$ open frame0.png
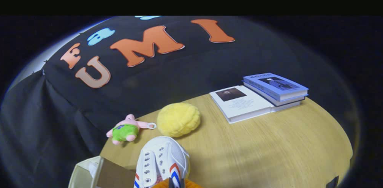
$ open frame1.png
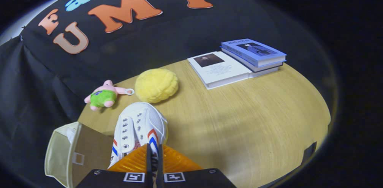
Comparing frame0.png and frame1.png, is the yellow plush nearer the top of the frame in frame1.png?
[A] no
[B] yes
B
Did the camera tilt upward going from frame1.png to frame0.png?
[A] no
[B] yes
B
